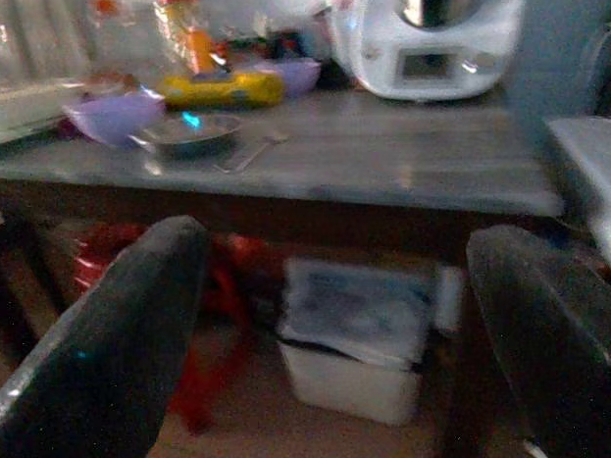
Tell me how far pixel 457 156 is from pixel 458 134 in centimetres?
9.7

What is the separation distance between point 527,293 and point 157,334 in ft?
0.227

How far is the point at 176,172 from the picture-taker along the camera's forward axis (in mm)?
496

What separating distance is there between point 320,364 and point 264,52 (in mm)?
751

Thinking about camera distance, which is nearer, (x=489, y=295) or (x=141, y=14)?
(x=489, y=295)

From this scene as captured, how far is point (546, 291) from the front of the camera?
0.070 metres

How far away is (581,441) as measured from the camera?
0.210ft

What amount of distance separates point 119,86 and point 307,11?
506 millimetres

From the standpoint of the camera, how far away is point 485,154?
470mm

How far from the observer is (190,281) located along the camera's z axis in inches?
3.41

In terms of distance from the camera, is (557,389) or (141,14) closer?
(557,389)

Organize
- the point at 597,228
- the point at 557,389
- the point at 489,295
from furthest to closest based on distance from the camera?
the point at 597,228 → the point at 489,295 → the point at 557,389

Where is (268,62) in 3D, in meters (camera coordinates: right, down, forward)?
(-0.092, -0.410, 0.972)

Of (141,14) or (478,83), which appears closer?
(478,83)

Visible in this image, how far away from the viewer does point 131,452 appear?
0.215 ft

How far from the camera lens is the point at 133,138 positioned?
0.609 meters

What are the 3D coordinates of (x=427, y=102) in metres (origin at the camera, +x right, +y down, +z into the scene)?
(0.225, -0.234, 0.734)

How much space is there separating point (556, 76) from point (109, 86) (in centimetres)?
105.3

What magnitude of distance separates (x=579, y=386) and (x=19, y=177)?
684 mm

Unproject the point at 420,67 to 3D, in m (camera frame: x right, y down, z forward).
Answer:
(0.205, -0.289, 0.707)

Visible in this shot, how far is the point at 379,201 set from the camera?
0.410 metres

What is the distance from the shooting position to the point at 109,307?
0.063 meters

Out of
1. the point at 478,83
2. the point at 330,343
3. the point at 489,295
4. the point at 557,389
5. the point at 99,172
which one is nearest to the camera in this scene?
the point at 557,389
